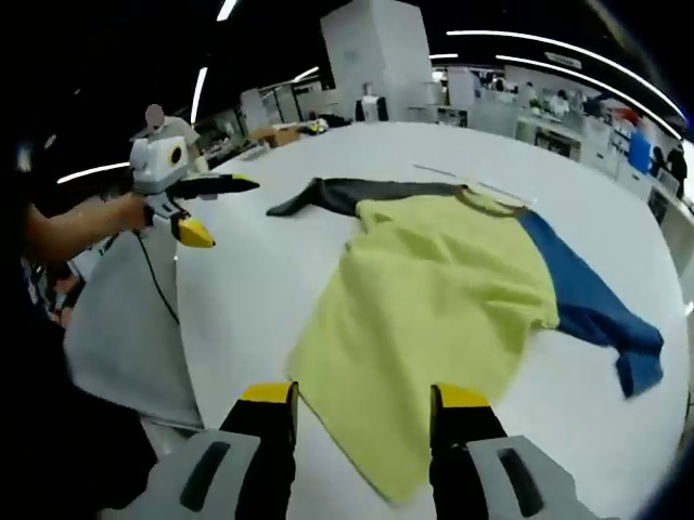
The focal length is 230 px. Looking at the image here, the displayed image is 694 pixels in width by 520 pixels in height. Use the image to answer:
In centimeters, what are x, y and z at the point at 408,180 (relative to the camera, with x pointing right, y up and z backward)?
(10.0, 20.2, -43.1)

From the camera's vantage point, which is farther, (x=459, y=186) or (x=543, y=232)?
(x=459, y=186)

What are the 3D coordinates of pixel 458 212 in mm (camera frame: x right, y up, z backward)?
(149, 100, -314)

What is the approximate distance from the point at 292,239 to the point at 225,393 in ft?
0.799

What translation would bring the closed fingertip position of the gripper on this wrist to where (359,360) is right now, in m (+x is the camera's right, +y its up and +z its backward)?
(-0.011, -0.015, -0.063)

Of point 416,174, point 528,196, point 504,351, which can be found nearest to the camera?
point 504,351

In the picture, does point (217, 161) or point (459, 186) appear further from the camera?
point (217, 161)

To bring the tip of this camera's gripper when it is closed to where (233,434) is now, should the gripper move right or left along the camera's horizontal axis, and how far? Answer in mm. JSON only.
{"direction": "left", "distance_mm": 54}

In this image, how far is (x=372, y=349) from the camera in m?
0.196

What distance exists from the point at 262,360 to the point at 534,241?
365mm

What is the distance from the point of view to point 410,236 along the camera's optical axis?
27.9 centimetres

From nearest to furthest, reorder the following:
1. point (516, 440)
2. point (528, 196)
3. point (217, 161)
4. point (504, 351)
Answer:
1. point (516, 440)
2. point (504, 351)
3. point (528, 196)
4. point (217, 161)

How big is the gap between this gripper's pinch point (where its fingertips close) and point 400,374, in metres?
0.057

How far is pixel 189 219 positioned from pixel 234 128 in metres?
6.177

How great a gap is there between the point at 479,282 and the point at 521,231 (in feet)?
0.435

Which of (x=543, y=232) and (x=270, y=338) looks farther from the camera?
(x=543, y=232)

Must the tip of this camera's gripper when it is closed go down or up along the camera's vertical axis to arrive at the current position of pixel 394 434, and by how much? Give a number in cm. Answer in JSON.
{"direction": "down", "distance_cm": 6.0}

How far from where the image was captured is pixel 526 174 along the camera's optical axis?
0.405 meters

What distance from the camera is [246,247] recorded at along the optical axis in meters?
0.364

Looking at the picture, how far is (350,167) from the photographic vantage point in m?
0.548

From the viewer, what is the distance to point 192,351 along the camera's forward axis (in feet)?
0.745

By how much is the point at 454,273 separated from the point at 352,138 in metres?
0.866

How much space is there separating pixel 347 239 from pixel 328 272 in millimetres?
64

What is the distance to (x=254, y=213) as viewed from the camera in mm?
462

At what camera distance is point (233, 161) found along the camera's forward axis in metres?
1.241

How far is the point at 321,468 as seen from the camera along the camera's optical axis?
129 mm

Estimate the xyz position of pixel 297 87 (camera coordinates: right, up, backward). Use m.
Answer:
(-1.475, 4.618, -3.938)
